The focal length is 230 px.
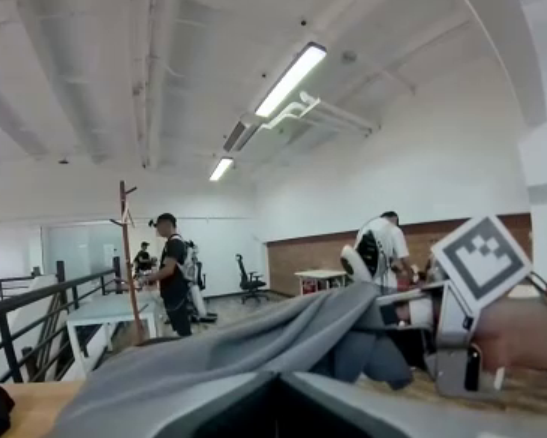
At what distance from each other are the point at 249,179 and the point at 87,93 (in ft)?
13.43

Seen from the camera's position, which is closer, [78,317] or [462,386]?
[462,386]

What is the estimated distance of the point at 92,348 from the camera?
2045 mm

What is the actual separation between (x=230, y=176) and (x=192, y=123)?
7.148 ft

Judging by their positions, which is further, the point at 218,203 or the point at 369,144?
the point at 218,203

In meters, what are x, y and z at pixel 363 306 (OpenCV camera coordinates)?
(0.084, 0.079, 0.191)

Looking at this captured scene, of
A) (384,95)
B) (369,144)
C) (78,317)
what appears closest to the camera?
(78,317)

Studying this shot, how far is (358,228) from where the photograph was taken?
131.14 inches

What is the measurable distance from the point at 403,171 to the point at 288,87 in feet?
5.60

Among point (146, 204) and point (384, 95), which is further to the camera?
point (146, 204)

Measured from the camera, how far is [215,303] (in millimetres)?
4720

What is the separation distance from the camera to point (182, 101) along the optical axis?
10.459 feet

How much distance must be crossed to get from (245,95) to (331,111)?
52.24 inches

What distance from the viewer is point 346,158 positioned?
353.8 cm

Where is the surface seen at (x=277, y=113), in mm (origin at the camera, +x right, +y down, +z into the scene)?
(58, -1351, 2832)

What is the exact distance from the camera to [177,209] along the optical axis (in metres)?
5.31

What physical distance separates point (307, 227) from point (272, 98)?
8.174 feet

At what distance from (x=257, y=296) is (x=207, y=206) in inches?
100.09

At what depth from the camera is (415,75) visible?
2.31 metres

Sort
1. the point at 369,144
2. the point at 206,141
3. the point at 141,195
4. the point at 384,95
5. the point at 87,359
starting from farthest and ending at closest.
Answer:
the point at 141,195 → the point at 206,141 → the point at 369,144 → the point at 384,95 → the point at 87,359

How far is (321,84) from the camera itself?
2.79m

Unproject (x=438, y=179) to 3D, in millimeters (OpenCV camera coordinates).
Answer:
(1865, -513, 2290)

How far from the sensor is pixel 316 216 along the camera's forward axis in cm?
415.1
